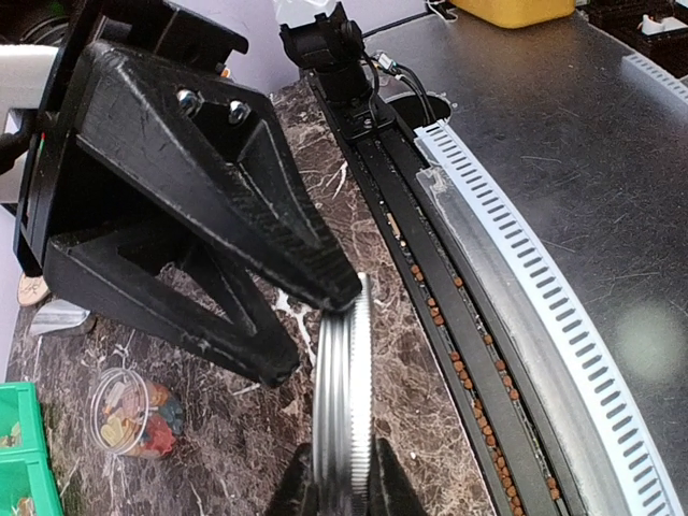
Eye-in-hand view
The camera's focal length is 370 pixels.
Given the spot at column 91, row 252 and the spot at column 73, row 490, the farther one from the lens is the spot at column 73, row 490.
The camera is separated from the spot at column 388, row 22 by sixty-two centimetres.
The camera depth at the spot at column 610, row 184 is twenty-nine centimetres.
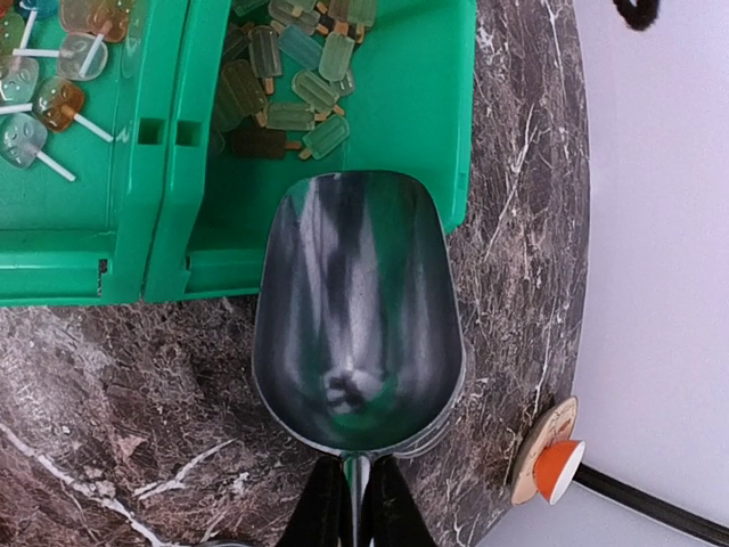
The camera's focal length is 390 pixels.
Given the spot at column 556, row 26 and the spot at column 441, row 196, the farther one from the lens is the spot at column 556, row 26.
The camera is separated from the spot at column 234, row 429 by twenty-one centimetres.
The camera depth at the spot at column 95, row 206 is fourteen centimetres.
